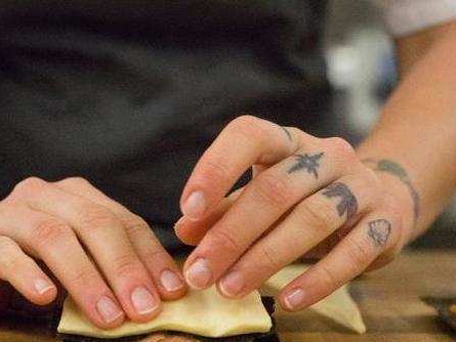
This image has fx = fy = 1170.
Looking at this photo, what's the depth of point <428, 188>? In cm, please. 67.6 cm.
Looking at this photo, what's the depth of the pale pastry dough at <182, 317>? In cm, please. 52.4 cm.
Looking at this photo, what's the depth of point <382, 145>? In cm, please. 67.6 cm.
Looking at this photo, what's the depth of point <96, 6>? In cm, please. 70.7 cm.
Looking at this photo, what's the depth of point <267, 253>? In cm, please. 52.8 cm.
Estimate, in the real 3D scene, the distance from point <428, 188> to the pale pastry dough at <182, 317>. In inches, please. 8.6 in.
